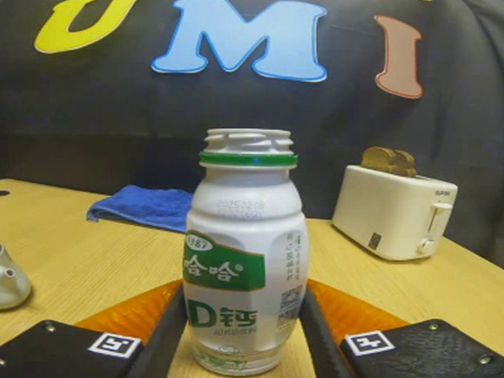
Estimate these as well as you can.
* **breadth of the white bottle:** 5 cm.
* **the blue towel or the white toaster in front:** The white toaster.
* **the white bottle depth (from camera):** 10 cm.
